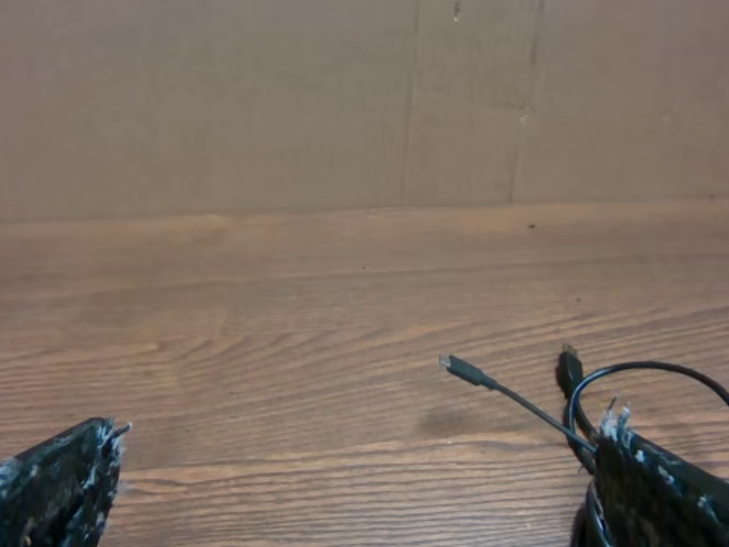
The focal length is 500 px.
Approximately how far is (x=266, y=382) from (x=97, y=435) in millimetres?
269

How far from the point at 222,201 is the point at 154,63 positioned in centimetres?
16.6

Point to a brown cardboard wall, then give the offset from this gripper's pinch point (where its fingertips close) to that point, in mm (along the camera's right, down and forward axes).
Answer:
(333, 105), offset (-35, -227, 473)

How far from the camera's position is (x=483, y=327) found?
415 millimetres

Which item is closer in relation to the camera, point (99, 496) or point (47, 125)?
point (99, 496)

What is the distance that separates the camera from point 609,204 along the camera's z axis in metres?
0.664

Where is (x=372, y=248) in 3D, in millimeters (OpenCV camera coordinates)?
(9, -27, 535)

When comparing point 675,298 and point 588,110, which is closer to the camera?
point 675,298

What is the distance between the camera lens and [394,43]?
0.546m

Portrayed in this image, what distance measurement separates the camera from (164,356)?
37.4 cm

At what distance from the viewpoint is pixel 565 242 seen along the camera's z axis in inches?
22.01

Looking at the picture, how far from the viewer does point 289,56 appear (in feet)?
1.760

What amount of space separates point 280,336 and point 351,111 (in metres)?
0.301

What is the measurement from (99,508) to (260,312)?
34.1 cm

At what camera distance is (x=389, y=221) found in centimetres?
60.0

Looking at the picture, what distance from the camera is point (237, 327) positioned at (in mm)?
409

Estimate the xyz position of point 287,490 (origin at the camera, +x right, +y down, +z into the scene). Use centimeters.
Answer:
(-4.3, 12.2, 27.7)
